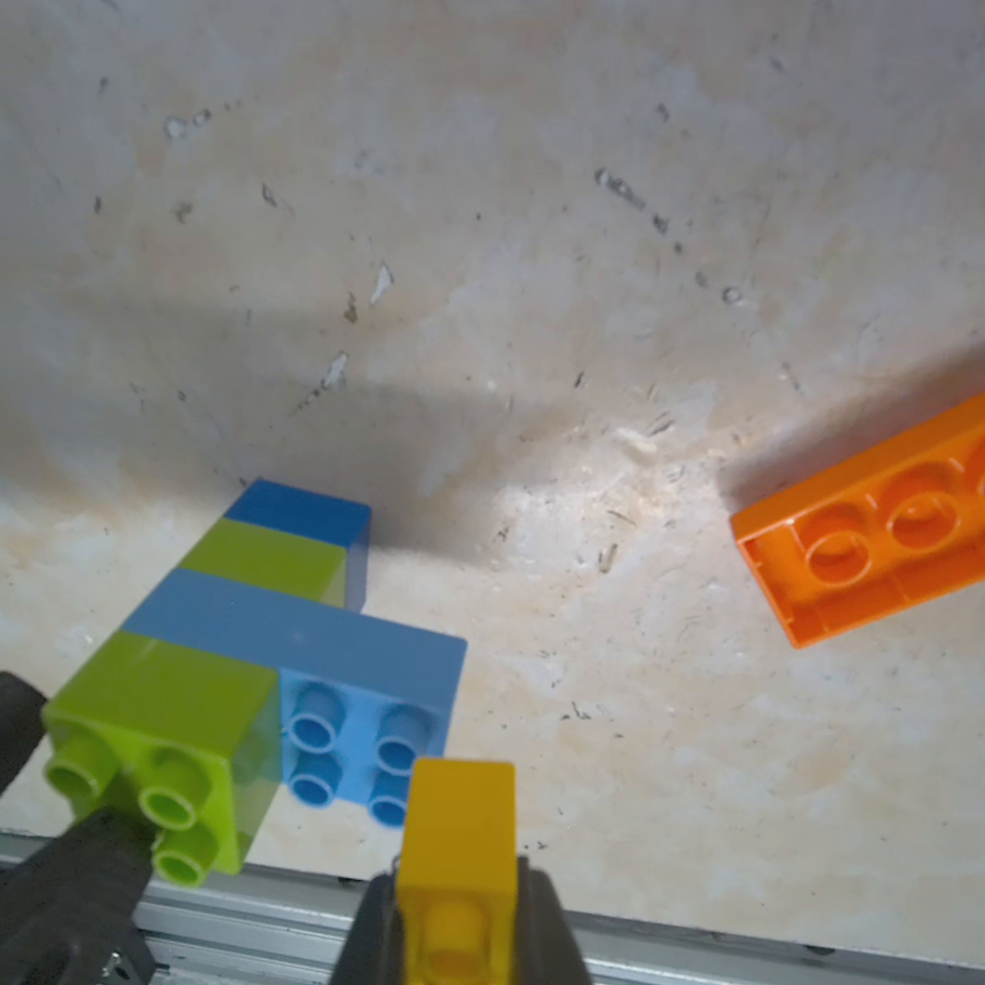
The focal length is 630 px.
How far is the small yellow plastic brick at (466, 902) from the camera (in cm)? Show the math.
Actual size ≈ 1.4 cm
Endpoints: (398, 899), (515, 905)
Size in the image = √((515 - 398)² + (905 - 899)²) = 117 px
Depth = focal length · actual size / size in the image = 630 · 1.4 / 117 = 7.5 cm
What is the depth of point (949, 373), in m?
0.122
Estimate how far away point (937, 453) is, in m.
0.119
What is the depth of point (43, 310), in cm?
15.3
